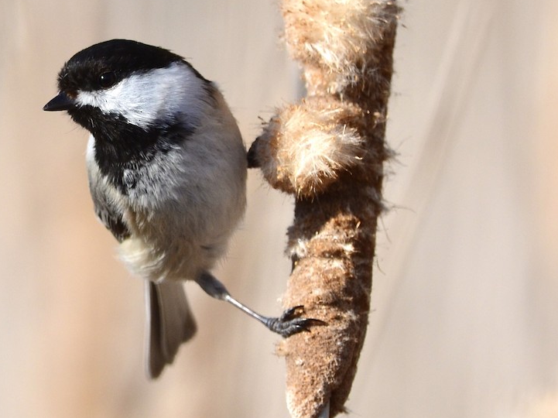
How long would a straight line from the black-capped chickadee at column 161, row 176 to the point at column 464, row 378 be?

Close to 16.6 centimetres.

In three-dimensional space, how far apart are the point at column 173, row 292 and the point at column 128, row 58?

~10.7 centimetres

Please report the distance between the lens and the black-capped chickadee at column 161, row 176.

The camera is 36.9 centimetres from the black-capped chickadee at column 161, row 176.

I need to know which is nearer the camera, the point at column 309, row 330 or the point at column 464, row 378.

The point at column 309, row 330 is the nearer one.

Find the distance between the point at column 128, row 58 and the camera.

Approximately 36.8 centimetres.

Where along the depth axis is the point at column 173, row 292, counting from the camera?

The camera is 44.0 centimetres from the point at column 173, row 292.

